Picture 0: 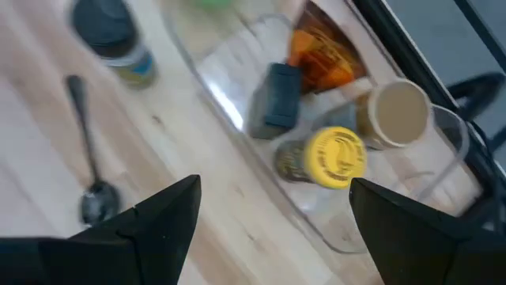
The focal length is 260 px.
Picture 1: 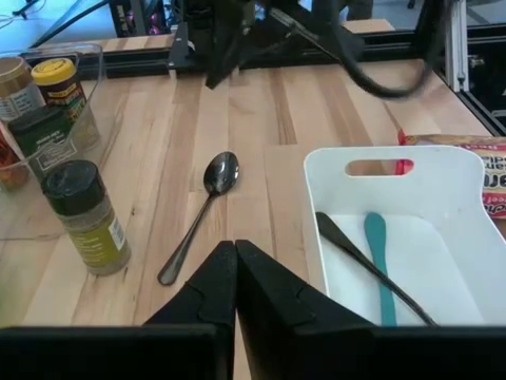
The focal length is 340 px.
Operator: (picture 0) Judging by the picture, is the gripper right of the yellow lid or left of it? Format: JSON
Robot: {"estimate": "left"}
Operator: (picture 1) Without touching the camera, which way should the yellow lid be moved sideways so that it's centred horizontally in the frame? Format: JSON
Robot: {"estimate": "right"}
